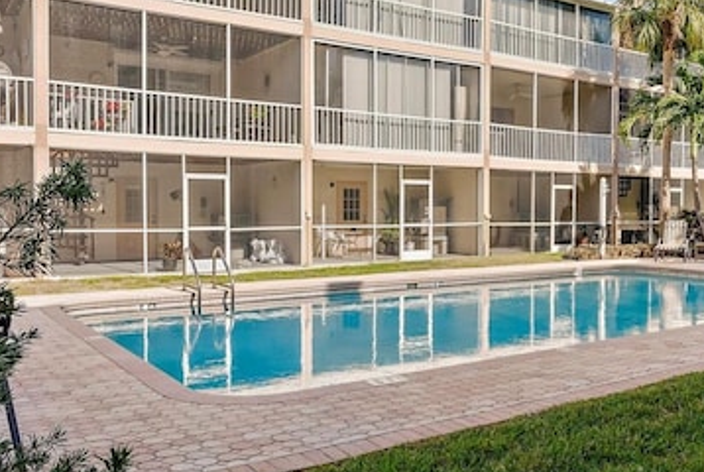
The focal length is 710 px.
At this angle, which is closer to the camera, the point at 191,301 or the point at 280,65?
the point at 191,301

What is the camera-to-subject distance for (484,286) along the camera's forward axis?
1568 centimetres

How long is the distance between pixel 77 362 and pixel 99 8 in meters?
10.9

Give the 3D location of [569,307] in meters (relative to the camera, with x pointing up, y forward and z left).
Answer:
(-1.34, 13.00, -4.08)

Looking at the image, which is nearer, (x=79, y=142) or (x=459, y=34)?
(x=79, y=142)

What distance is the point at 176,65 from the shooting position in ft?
65.9

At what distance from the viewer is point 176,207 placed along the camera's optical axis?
20003mm

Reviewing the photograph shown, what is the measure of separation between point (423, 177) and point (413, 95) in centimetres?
272

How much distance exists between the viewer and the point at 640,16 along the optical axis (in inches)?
826

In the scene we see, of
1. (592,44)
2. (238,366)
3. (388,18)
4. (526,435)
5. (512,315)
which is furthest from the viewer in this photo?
(592,44)

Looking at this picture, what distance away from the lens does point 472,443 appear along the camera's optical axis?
14.7ft

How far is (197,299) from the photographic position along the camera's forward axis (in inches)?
486

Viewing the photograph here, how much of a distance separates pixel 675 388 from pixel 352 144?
45.3ft

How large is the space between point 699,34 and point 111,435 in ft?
68.4

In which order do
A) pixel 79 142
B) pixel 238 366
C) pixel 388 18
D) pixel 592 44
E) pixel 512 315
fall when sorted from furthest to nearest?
pixel 592 44 > pixel 388 18 > pixel 79 142 > pixel 512 315 > pixel 238 366

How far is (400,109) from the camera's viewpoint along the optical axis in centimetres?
1965

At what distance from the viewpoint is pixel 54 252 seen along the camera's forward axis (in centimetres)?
269

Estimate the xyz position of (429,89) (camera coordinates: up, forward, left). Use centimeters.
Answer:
(420, 2014, -225)

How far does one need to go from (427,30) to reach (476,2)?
7.17ft

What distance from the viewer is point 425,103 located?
2011 centimetres

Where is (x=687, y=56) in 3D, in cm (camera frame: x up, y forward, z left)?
(577, 2178, -1075)

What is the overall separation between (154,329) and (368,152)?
30.7 ft

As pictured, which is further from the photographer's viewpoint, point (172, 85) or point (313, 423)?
point (172, 85)
